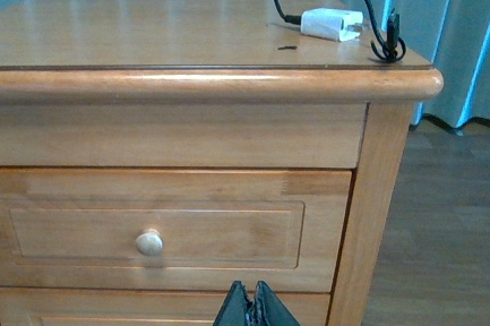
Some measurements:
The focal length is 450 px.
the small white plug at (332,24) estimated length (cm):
5.7
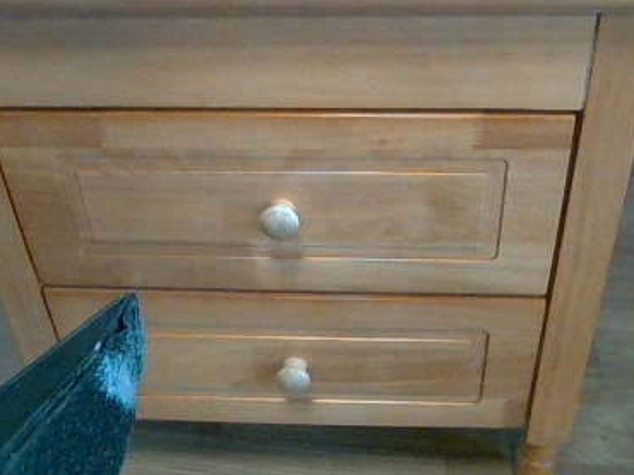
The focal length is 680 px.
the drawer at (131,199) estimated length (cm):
36.7
